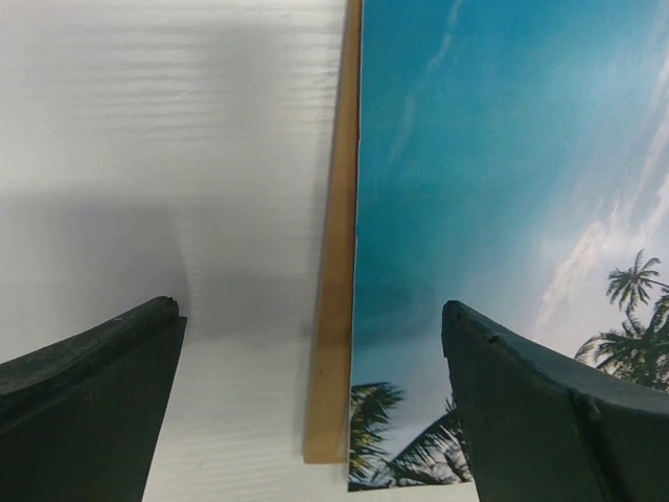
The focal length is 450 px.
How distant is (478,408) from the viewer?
0.370 ft

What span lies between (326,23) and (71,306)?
0.12 meters

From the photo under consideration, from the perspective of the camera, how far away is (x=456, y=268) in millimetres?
162

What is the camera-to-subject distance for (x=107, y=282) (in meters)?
0.14

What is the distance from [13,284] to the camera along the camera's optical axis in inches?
5.53

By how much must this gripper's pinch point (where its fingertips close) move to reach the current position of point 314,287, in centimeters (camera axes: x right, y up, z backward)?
(0.1, 0.6, -0.7)

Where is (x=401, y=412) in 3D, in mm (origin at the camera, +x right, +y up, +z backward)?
(27, -64, -179)

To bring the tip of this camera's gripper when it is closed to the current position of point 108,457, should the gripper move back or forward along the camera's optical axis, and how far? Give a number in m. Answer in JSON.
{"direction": "back", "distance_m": 0.051}

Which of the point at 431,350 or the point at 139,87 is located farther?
the point at 431,350

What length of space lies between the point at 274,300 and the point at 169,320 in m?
0.04

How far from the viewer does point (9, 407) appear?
68 millimetres

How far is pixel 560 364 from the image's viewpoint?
3.58 inches

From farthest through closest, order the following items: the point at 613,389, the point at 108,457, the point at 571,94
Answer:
the point at 571,94, the point at 108,457, the point at 613,389

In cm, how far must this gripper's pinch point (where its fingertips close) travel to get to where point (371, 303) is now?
2.5

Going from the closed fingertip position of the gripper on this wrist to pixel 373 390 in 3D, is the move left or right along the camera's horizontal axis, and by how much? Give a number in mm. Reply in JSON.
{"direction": "right", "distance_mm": 23}

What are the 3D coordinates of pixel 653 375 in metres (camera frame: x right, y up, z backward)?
(0.136, -0.053, -0.194)

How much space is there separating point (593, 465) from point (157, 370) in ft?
0.35

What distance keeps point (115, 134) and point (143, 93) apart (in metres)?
0.01

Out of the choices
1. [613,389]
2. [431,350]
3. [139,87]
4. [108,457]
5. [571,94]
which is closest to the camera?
[613,389]

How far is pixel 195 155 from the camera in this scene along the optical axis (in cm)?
13.7

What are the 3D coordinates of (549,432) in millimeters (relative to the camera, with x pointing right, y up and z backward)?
(36, -31, -76)

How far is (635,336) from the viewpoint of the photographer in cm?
18.5

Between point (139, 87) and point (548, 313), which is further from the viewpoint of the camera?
point (548, 313)

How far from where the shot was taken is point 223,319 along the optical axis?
155 mm

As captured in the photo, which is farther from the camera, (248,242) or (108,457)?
(248,242)

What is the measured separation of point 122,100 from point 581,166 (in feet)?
0.49

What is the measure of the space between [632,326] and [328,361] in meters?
0.12
